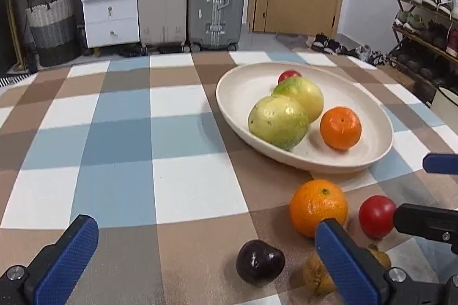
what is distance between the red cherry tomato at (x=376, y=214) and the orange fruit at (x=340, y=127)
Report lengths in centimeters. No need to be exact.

9 centimetres.

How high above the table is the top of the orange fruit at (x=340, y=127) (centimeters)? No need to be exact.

4 centimetres.

